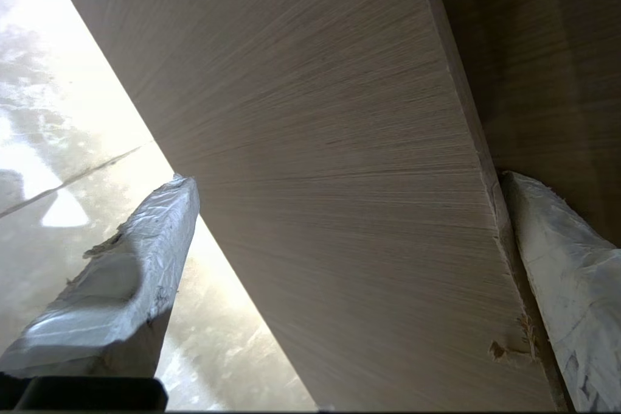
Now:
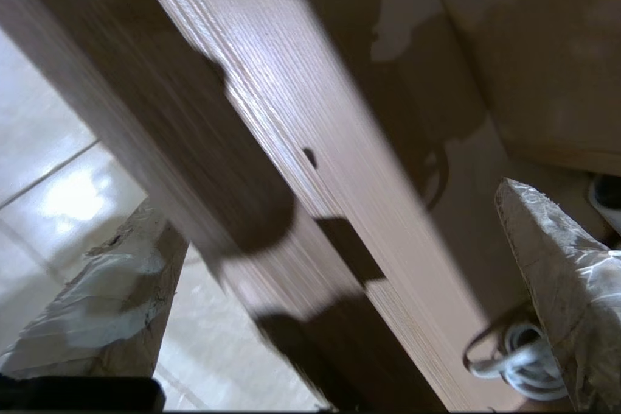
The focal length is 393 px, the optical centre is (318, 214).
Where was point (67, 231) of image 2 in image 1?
out of view
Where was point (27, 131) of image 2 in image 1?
out of view
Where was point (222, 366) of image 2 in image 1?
out of view
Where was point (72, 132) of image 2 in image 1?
out of view
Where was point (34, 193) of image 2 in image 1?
out of view
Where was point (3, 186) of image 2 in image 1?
out of view
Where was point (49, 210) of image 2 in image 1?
out of view
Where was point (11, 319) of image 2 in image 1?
out of view
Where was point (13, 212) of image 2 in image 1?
out of view
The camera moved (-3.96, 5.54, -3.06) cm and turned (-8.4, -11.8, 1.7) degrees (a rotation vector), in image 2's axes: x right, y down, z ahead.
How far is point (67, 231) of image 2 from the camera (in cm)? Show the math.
Same point in image 1: out of view, so can't triangulate
Depth by eye ~ 45.9 cm
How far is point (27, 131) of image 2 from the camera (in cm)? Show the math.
Same point in image 1: out of view, so can't triangulate
Depth by eye ~ 42.6 cm
